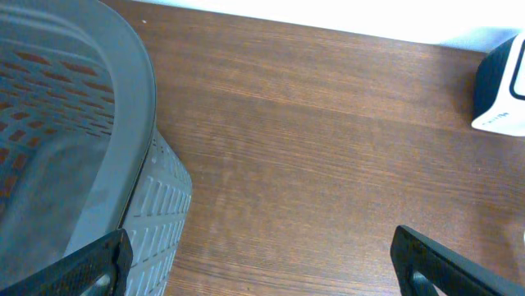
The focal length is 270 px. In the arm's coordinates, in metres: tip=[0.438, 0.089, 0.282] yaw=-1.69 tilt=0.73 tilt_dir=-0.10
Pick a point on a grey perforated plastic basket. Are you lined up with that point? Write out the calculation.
Grey perforated plastic basket: pixel (86, 153)
Spot straight below the gripper: (265, 229)
Offset right in the picture ≈ -0.261 m
Offset up in the picture ≈ 0.102 m
Picture right, in the arm's axes = (cos(yaw), sin(yaw)) = (cos(-1.69), sin(-1.69)) = (-0.119, -0.993)
Picture up, in the arm's axes = (-sin(yaw), cos(yaw)) = (0.993, -0.119)
Move = offset right * picture right + offset up * picture up = -0.261 * (-0.119, -0.993) + 0.102 * (0.993, -0.119) = (0.132, 0.247) m
New position = tip + move = (0.438, 0.089) + (0.132, 0.247) = (0.570, 0.336) m
Distance to move = sqrt(0.132^2 + 0.247^2) = 0.280 m
Lined up (within 0.02 m)? 0.280 >= 0.02, so no
